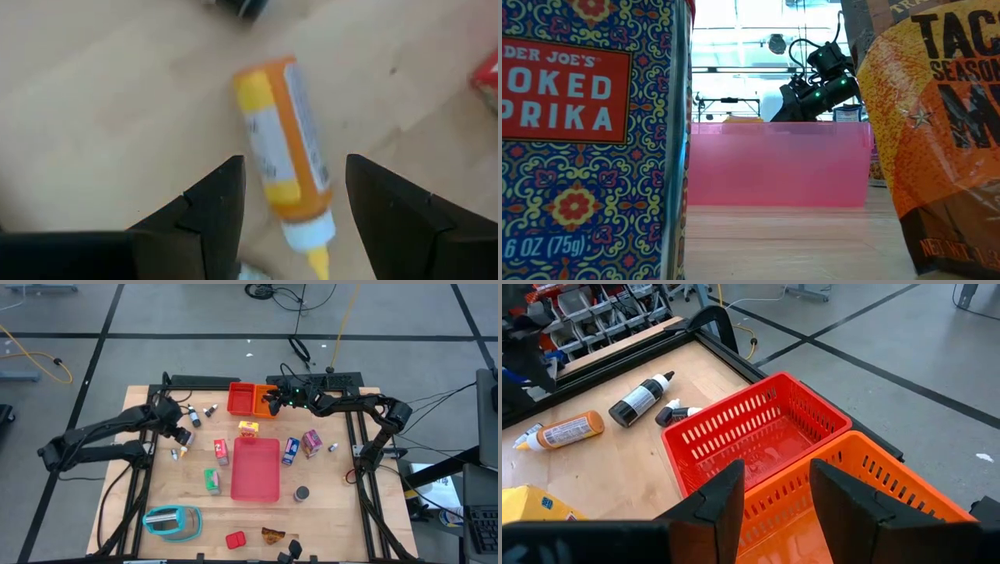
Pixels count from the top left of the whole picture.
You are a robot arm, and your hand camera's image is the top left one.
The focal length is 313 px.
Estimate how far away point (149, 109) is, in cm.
15.9
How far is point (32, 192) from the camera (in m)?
0.149
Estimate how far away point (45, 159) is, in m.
0.150
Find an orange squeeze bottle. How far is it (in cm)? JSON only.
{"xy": [284, 151], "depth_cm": 14.0}
